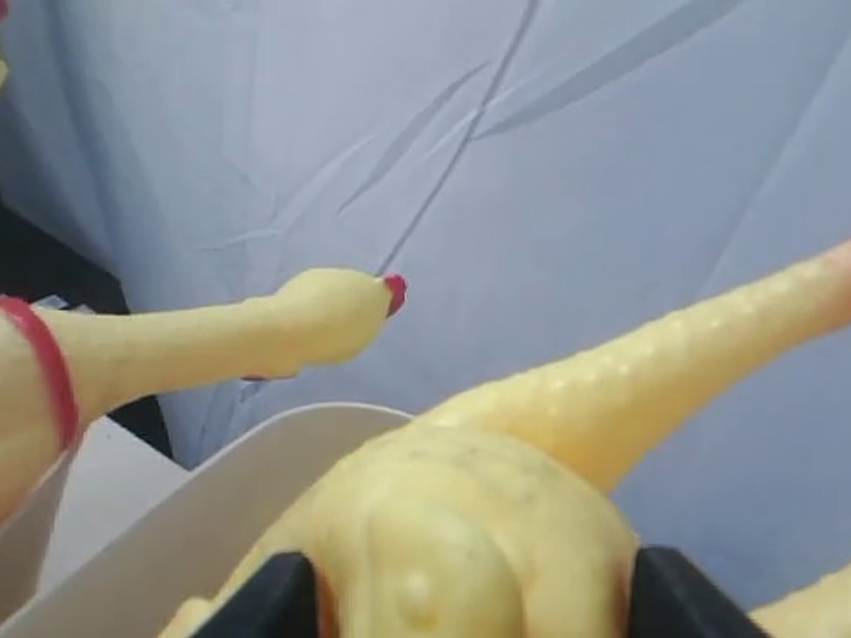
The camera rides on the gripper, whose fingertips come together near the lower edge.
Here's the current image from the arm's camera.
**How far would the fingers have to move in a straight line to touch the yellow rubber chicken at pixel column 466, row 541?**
1.2 inches.

